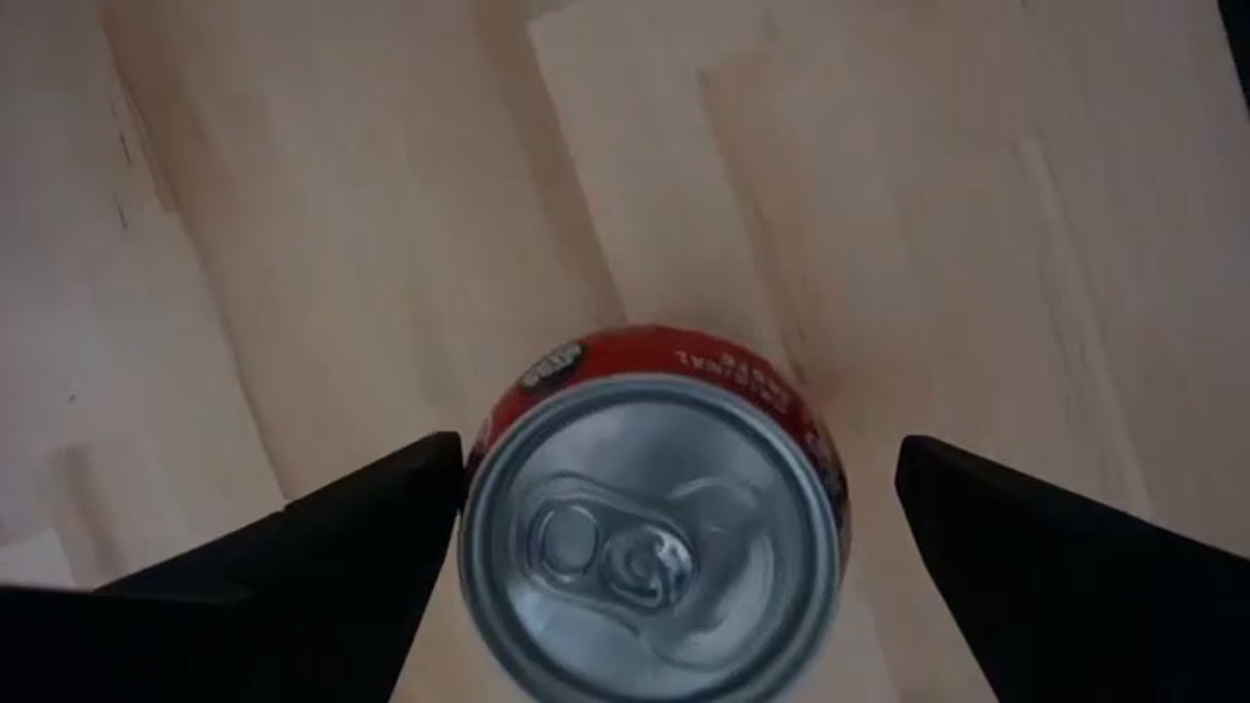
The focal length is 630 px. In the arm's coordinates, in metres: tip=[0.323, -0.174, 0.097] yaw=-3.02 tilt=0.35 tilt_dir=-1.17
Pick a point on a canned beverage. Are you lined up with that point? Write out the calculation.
Canned beverage: at (657, 528)
Where the gripper would land: (687, 467)
Error right in the picture: about -0.004 m
Error up in the picture: about -0.005 m
Picture right, in the arm's axes = (cos(yaw), sin(yaw)) = (cos(-3.02), sin(-3.02)) = (-0.993, -0.121)
Picture up, in the arm's axes = (-sin(yaw), cos(yaw)) = (0.121, -0.993)
Move = error right * picture right + error up * picture up = -0.004 * (-0.993, -0.121) + (-0.005) * (0.121, -0.993) = (0.003, 0.005) m
Target = tip + move = (0.323, -0.174) + (0.003, 0.005) = (0.326, -0.169) m
Distance to move = sqrt(0.003^2 + 0.005^2) = 0.006 m
Lined up (within 0.02 m)? 0.006 < 0.02, so yes
